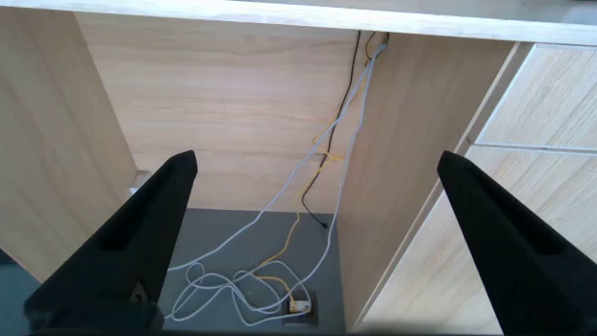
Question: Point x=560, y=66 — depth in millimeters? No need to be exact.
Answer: 317 mm

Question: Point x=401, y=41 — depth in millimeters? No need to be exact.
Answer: 676 mm

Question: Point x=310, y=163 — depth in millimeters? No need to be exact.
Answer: 1106 mm

